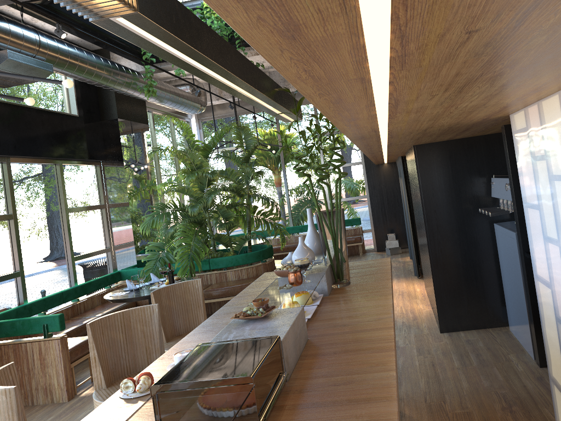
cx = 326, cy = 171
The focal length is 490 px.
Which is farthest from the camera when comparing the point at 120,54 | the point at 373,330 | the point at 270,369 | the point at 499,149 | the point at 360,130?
the point at 120,54

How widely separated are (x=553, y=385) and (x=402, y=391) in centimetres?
125

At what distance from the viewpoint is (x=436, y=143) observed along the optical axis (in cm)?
520

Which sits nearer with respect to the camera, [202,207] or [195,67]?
[195,67]

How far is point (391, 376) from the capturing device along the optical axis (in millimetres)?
1709

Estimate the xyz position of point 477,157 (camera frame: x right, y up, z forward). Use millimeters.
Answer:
(1593, 148, 5148)

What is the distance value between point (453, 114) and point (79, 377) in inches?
202

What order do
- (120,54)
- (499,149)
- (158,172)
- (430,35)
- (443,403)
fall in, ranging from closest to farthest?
(430,35) < (443,403) < (499,149) < (120,54) < (158,172)

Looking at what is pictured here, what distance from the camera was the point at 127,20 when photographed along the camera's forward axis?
4.70 feet

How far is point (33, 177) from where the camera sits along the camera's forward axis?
253 inches

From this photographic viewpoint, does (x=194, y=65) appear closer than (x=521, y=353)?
Yes

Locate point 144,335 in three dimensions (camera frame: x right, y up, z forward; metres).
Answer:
(-1.20, -1.08, 3.20)

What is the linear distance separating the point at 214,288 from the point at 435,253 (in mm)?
3473

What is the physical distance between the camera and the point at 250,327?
2.04 metres

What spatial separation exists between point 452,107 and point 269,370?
1.43 m

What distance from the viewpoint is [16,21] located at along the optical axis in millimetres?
4976

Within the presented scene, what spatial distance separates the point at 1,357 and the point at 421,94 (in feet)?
16.9

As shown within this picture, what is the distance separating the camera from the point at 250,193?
27.7 feet

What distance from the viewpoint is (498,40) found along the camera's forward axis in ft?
3.73

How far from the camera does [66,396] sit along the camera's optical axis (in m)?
4.74

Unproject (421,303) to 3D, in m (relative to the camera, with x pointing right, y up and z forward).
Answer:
(1.25, -1.75, 6.43)

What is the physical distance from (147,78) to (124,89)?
0.40m

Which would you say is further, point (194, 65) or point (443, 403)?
point (443, 403)
